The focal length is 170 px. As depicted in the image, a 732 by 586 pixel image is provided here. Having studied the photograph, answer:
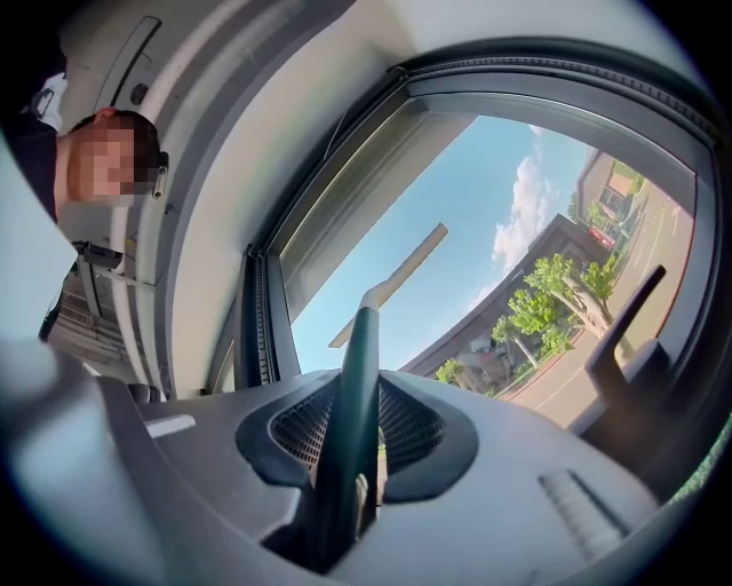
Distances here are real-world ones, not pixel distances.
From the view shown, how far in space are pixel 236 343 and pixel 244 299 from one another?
12.7 cm

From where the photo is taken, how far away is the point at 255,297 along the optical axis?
42.5 centimetres

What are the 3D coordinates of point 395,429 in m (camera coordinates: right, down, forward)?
(0.017, 0.076, 0.080)

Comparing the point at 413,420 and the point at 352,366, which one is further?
the point at 352,366

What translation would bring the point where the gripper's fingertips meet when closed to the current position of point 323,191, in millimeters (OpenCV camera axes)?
(-128, -373, 402)

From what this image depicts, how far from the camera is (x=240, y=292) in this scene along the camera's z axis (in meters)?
0.450

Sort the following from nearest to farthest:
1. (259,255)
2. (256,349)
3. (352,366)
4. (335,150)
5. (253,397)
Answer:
1. (253,397)
2. (352,366)
3. (256,349)
4. (335,150)
5. (259,255)

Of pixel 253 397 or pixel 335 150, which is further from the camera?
pixel 335 150

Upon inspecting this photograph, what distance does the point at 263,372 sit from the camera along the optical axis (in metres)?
0.288

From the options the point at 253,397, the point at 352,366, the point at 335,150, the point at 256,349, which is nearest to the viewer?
the point at 253,397

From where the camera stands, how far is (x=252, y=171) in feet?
1.473

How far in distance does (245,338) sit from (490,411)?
17.33 inches

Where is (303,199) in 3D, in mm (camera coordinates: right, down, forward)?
(-188, -281, 484)

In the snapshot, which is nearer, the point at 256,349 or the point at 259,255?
the point at 256,349

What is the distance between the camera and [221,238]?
538 mm

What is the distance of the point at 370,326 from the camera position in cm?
13.1

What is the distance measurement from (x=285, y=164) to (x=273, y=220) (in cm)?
20.3

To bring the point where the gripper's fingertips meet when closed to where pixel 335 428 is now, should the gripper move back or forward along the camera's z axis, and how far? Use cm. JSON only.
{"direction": "back", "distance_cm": 2.7}

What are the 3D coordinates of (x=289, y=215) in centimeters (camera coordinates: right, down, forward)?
(-23.5, -23.7, 49.7)

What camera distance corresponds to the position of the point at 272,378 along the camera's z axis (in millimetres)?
285

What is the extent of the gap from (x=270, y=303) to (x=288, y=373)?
195 millimetres

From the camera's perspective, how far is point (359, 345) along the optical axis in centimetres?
11.8

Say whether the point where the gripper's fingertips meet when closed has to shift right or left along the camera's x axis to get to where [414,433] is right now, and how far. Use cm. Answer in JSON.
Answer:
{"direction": "right", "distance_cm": 3.1}

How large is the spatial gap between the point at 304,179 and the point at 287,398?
56.4cm

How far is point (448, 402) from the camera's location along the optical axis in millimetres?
65

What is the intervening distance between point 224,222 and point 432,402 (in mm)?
763

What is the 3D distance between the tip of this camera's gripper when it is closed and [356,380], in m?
0.007
